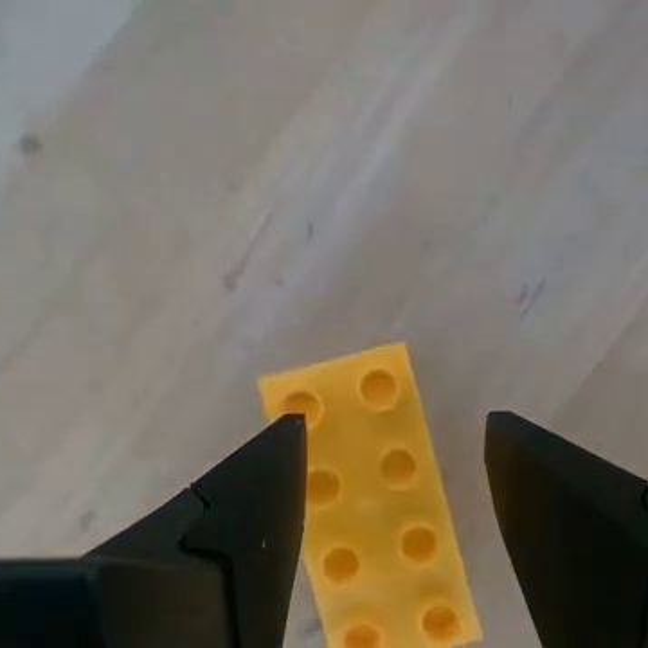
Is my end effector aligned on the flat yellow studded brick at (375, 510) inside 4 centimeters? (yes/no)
Yes.
